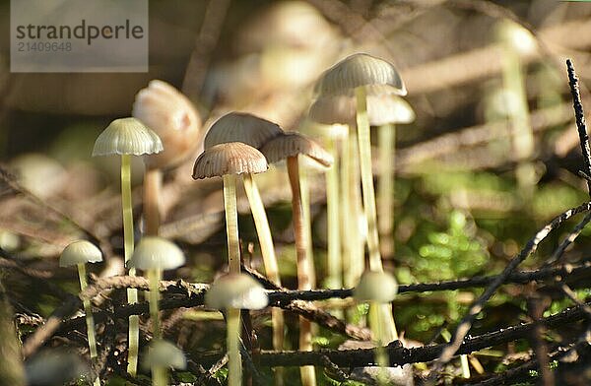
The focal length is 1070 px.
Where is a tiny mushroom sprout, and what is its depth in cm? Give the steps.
Position in the image: (128, 146)
Endpoints: (126, 118), (134, 374)
Size in pixels = sqrt((134 - 126)^2 + (374 - 118)^2) = 256 px
True size: about 4.9 cm
Distance from the camera = focal length * true size / size in pixels = 1070 * 4.9 / 256 = 20.5 cm
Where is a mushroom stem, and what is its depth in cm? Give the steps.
Position in the image: (127, 257)
Endpoints: (123, 155), (133, 375)
Size in pixels = sqrt((133 - 123)^2 + (375 - 155)^2) = 220 px
True size: about 4.4 cm
Distance from the camera = focal length * true size / size in pixels = 1070 * 4.4 / 220 = 21.4 cm
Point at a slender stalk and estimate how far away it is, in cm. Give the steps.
Position in the image: (370, 202)
Endpoints: (357, 88), (388, 342)
Size in pixels = sqrt((388 - 357)^2 + (342 - 88)^2) = 256 px
True size: about 5.4 cm
Distance from the camera = focal length * true size / size in pixels = 1070 * 5.4 / 256 = 22.6 cm
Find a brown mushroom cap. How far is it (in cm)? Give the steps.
Position in the image: (359, 76)
Endpoints: (318, 80), (397, 72)
Size in pixels = sqrt((397 - 318)^2 + (80 - 72)^2) = 79 px
True size: about 1.6 cm
Distance from the camera = focal length * true size / size in pixels = 1070 * 1.6 / 79 = 21.7 cm
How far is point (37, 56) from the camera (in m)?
0.26
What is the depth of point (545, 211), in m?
0.31
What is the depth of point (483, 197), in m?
0.32
